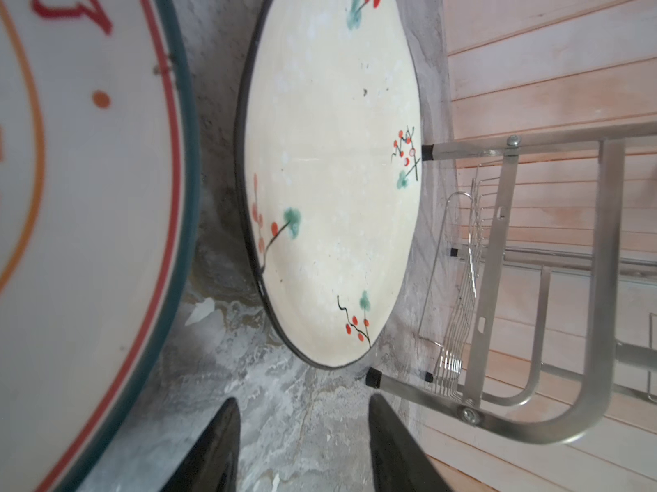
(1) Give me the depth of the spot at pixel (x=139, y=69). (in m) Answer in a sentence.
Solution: The z-distance from the camera to the spot at pixel (x=139, y=69) is 0.062 m.
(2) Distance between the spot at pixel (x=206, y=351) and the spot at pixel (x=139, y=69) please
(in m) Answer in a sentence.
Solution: Between the spot at pixel (x=206, y=351) and the spot at pixel (x=139, y=69), the distance is 0.087 m.
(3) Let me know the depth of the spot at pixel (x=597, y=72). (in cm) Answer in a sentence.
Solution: From the viewpoint of this photo, the spot at pixel (x=597, y=72) is 35.0 cm away.
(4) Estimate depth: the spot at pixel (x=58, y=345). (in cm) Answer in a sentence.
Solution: Looking through the camera, the spot at pixel (x=58, y=345) is about 5.6 cm away.
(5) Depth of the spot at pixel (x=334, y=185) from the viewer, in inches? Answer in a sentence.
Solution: The spot at pixel (x=334, y=185) appears at a camera distance of 6.0 in.
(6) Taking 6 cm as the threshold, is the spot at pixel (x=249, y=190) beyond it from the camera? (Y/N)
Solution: Y
